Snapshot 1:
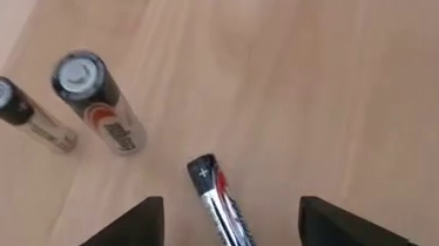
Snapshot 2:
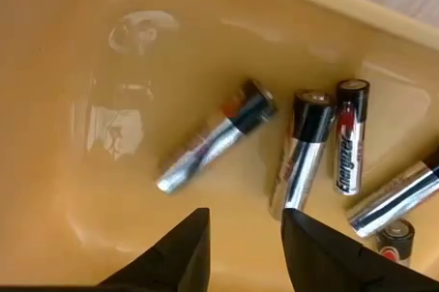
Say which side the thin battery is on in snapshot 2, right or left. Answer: Right
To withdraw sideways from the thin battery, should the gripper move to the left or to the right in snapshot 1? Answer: Right
